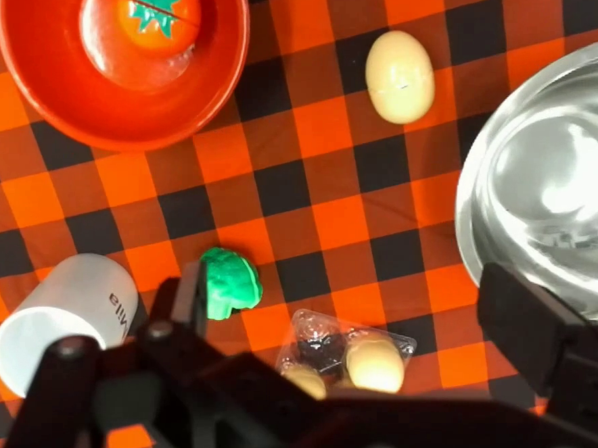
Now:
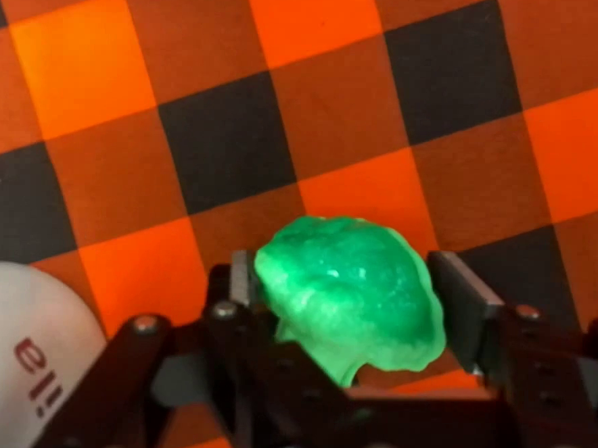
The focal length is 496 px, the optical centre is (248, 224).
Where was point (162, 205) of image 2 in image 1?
[159, 235]
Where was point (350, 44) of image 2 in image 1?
[239, 175]
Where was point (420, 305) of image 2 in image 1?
[249, 288]
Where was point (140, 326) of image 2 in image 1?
on the gripper
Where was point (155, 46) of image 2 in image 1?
[156, 171]
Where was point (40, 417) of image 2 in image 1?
[119, 320]
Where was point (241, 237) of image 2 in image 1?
[191, 250]
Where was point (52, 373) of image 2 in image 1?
[120, 304]
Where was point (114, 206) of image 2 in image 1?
[139, 234]
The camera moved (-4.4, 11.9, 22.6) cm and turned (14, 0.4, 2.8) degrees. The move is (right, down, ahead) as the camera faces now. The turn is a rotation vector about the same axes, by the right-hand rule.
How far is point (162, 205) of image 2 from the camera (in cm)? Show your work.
Same point in image 1: (159, 235)
Lens distortion: small
Corrected for the turn = (159, 235) rotated by (-14, -0.4, -2.8) degrees = (156, 364)
Parallax in y = 364 − 205 = 159 px
Pixels from centre = 364 − 224 = 140 px
Depth = (focal length × move down − pixels from centre × move ahead) ÷ parallax = (496 × 11.9 − 140 × 22.6) ÷ 159 = (5902.4 − 3164) ÷ 159 = 2738.4 ÷ 159 = 17.2 cm
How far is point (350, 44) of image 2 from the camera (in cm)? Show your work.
Same point in image 1: (239, 175)
Lens distortion: small
Corrected for the turn = (239, 175) rotated by (-14, -0.4, -2.8) degrees = (236, 297)
Parallax in y = 297 − 44 = 253 px
Pixels from centre = 297 − 224 = 73 px
Depth = (focal length × move down − pixels from centre × move ahead) ÷ parallax = (496 × 11.9 − 73 × 22.6) ÷ 253 = (5902.4 − 1649.8) ÷ 253 = 4252.6 ÷ 253 = 16.8 cm
